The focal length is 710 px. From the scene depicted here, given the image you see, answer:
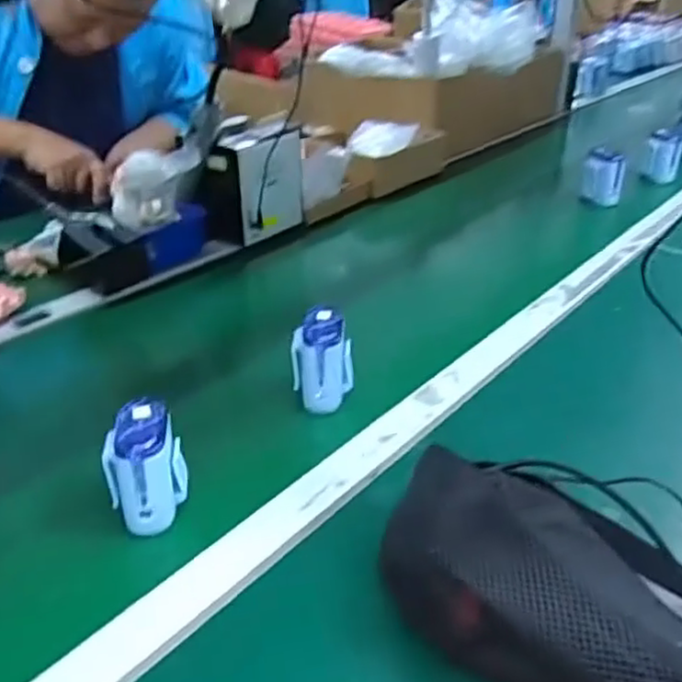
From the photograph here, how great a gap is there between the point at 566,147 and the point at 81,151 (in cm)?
128.9

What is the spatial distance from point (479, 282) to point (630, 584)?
1100 millimetres

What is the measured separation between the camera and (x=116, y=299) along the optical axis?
884mm

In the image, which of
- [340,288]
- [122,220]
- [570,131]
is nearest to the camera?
[122,220]

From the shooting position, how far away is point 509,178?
155.8 centimetres

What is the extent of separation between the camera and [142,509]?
1.751ft

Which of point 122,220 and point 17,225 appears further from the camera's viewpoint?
point 17,225

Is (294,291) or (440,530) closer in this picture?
(440,530)

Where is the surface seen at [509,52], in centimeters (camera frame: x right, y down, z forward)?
(33.2, -56.7, 139.6)

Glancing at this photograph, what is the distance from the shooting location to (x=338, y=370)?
679mm

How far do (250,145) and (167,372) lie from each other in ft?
1.06

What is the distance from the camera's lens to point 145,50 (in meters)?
1.24

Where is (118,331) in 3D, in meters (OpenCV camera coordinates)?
(-0.286, -0.012, 0.910)

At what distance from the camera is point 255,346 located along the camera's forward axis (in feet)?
3.34

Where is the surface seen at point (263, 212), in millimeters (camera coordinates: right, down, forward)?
(-109, -180, 999)

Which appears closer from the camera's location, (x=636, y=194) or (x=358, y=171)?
(x=358, y=171)

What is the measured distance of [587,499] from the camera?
0.50 metres

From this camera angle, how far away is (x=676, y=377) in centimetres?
82.8

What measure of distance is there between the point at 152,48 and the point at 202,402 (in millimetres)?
666

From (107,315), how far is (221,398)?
201 millimetres

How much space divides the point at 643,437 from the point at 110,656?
2.113 feet

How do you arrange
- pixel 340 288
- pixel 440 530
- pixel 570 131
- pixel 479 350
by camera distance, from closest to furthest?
pixel 440 530 < pixel 479 350 < pixel 340 288 < pixel 570 131

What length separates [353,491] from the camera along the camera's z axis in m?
0.58
